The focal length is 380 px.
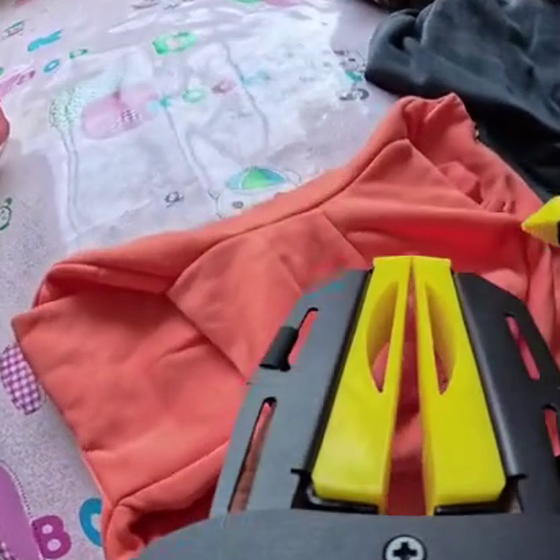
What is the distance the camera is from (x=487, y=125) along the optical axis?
511 mm

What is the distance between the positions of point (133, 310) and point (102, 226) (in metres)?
0.164

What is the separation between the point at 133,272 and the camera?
1.203 ft

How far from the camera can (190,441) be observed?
0.317m

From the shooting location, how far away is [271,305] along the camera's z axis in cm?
33.6

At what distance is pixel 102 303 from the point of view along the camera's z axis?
1.223 ft

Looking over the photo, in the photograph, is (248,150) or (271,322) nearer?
(271,322)

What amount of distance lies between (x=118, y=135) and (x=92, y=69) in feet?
0.916

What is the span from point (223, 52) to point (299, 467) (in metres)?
0.795

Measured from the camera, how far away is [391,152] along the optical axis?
411mm

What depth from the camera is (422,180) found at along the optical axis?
1.330 ft

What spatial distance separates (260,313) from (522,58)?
67.9 centimetres

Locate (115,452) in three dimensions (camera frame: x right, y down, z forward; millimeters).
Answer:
(-153, 148, 312)

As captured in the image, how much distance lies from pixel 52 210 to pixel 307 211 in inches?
14.92

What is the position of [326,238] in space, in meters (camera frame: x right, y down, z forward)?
(0.044, -0.040, 0.367)

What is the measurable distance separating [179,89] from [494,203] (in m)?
0.551

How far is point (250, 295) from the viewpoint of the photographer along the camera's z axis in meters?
0.342

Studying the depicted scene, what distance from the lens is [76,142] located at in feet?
1.885

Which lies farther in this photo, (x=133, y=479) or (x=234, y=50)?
(x=234, y=50)

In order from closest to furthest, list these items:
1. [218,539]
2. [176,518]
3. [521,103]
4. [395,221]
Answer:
[218,539] < [176,518] < [395,221] < [521,103]

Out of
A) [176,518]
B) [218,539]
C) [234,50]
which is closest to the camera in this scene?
[218,539]

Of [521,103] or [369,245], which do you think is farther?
[521,103]

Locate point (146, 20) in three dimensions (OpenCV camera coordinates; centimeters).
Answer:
(-36.8, -61.5, 80.5)
